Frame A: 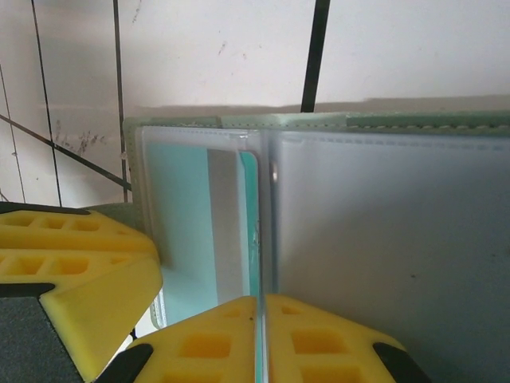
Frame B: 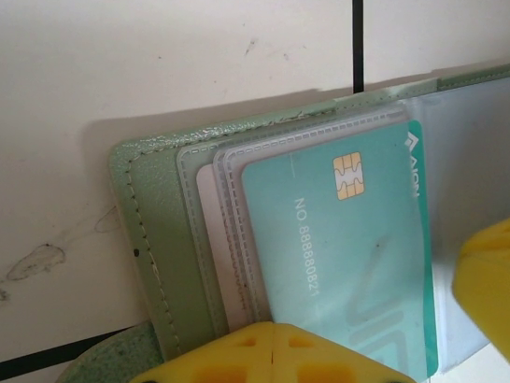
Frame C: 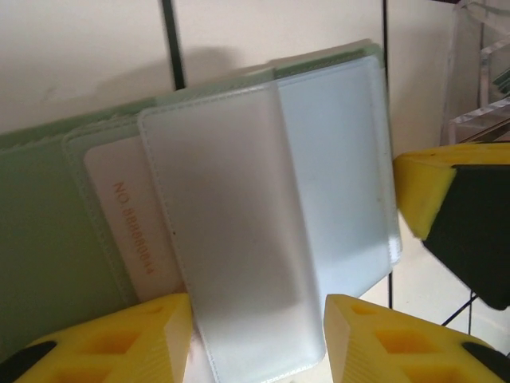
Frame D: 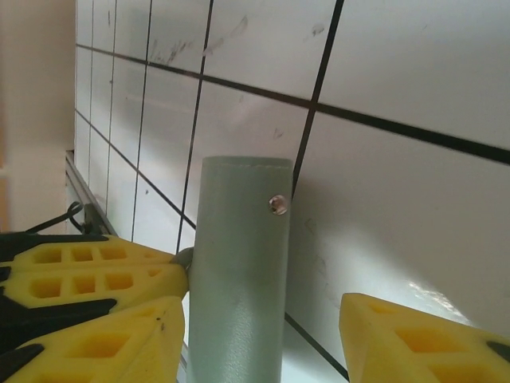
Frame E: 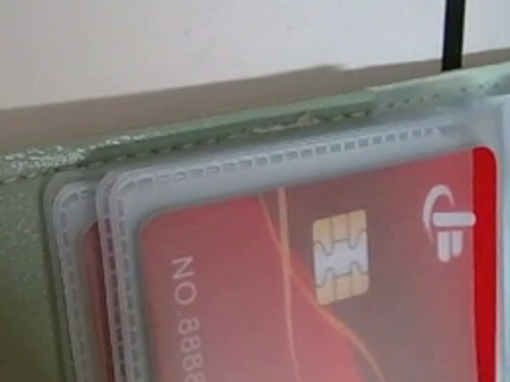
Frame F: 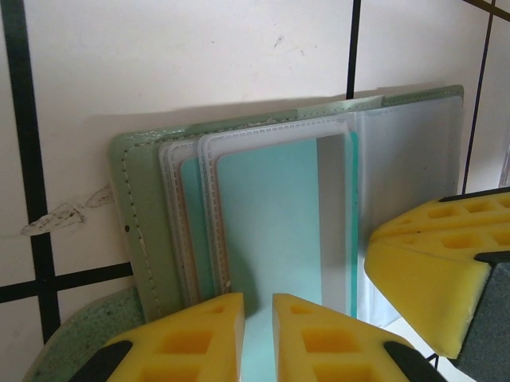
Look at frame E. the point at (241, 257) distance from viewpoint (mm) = 92
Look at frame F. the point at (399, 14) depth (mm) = 123
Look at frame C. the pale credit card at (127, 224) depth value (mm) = 84
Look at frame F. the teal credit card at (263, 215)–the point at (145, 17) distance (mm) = 61
